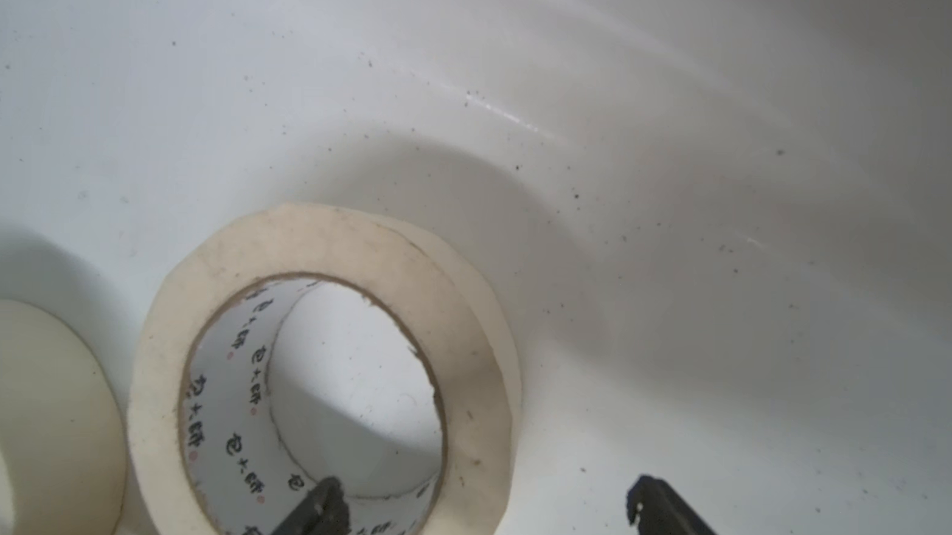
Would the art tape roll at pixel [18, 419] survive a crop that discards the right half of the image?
Yes

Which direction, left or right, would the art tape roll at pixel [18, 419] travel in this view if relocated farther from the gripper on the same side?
Left

